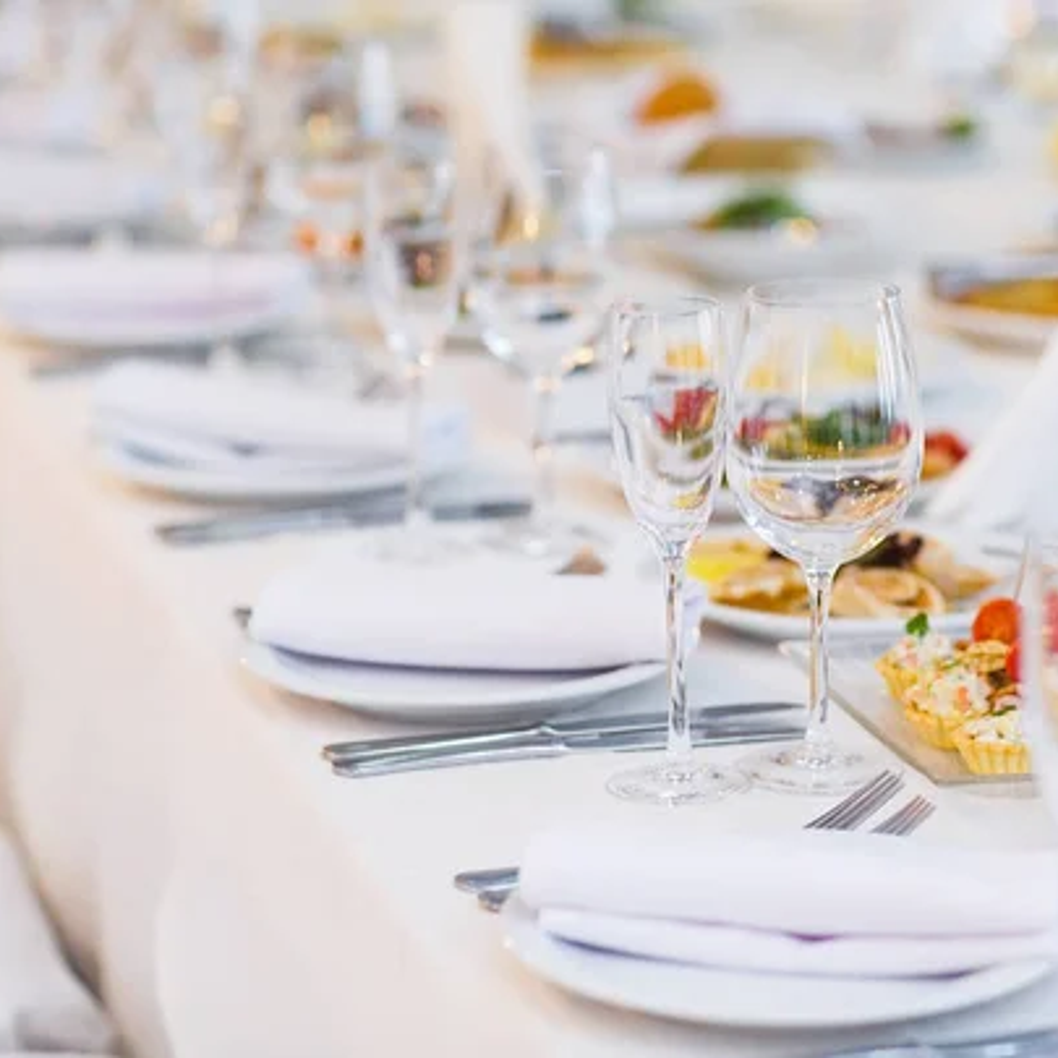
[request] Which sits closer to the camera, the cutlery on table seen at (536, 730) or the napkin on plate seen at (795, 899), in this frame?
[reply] the napkin on plate
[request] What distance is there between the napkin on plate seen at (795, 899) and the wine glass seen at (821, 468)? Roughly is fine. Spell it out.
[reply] twenty-three centimetres
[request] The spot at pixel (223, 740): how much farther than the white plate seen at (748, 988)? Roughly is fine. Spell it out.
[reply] forty centimetres
